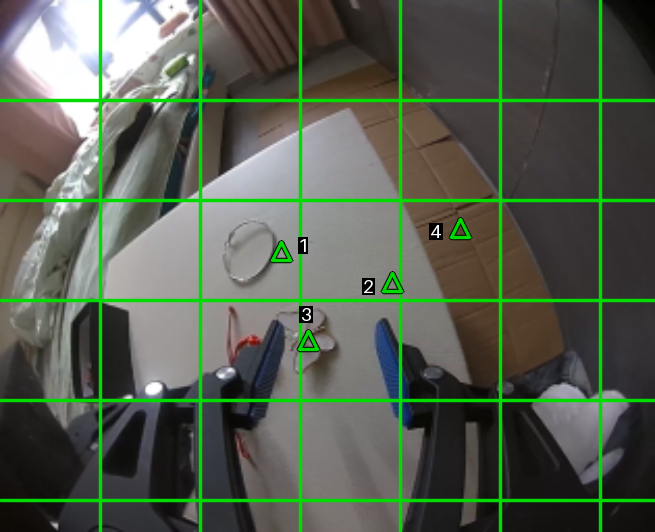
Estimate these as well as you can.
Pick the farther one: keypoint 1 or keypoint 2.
keypoint 1

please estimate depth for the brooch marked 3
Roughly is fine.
6 in

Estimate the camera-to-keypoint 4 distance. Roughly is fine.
23 in

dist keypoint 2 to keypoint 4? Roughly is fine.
21 in

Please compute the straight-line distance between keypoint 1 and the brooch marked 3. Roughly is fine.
3 in

